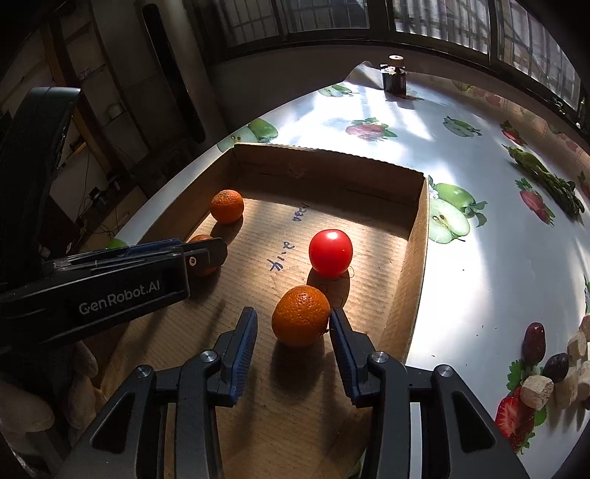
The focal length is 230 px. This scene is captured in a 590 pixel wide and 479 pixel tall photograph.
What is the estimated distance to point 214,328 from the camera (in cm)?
14.9

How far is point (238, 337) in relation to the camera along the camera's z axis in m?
0.088

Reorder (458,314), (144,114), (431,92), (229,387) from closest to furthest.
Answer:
(229,387) → (458,314) → (431,92) → (144,114)

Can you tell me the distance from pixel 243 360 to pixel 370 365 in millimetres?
48

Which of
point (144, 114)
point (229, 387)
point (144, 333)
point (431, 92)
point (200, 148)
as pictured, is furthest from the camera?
point (200, 148)

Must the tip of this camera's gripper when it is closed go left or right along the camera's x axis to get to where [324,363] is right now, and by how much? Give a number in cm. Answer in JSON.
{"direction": "right", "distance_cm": 1.9}

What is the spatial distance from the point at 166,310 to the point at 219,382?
0.416ft

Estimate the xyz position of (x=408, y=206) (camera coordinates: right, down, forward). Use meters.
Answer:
(0.104, -0.042, 0.180)

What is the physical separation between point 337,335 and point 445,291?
3.88 inches

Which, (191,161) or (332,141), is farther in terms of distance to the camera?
(191,161)

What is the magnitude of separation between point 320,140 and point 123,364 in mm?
339

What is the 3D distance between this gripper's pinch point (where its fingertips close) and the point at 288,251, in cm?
5.9

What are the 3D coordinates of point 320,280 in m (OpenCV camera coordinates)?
(0.021, 0.018, 0.156)

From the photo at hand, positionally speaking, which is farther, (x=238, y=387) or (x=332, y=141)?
(x=332, y=141)

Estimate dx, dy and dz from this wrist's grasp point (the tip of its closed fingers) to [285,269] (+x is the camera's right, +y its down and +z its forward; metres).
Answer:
(-0.005, -0.026, 0.037)

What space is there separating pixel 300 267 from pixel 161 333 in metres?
0.124

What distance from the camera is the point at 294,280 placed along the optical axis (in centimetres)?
15.9

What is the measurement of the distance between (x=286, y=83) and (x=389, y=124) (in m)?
1.291

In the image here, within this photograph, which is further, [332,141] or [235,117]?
[235,117]

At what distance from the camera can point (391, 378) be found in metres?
0.063

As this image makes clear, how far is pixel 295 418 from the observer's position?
0.107 meters

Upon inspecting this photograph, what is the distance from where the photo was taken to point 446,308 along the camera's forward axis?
129 millimetres

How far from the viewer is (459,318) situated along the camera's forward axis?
0.122 metres

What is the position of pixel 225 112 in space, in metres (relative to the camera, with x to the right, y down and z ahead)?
(-0.573, -1.238, 1.627)

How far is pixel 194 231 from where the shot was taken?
21.1 cm

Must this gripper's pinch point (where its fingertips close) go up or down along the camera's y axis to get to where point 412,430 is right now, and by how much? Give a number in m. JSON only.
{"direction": "down", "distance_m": 0.069}

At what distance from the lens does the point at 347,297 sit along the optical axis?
0.479 ft
